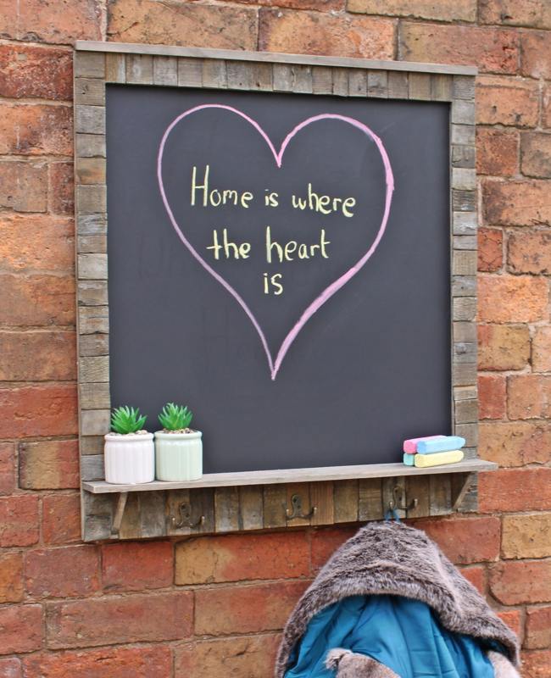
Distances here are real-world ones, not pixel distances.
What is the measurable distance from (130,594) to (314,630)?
48 cm

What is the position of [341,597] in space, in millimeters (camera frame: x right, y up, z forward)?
(145, -568, 2168)

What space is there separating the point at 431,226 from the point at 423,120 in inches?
10.8

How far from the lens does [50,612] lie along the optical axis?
2.33 meters

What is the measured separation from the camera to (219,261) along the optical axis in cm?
240

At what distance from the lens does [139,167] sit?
2.35m

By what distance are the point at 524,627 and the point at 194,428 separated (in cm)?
108

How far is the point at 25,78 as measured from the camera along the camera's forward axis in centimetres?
230

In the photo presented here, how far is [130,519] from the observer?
92.1 inches

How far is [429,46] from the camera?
8.46 feet

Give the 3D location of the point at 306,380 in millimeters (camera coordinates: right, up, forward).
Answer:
(77, -105, 2463)

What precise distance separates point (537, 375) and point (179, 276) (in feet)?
3.35

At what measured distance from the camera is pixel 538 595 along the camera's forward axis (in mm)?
2695

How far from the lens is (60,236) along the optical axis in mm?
2324

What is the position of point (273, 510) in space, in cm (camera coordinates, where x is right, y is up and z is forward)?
(-1, -43, 244)

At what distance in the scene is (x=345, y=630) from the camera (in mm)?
2162

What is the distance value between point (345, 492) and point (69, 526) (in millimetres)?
685

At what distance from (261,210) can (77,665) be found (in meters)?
1.18
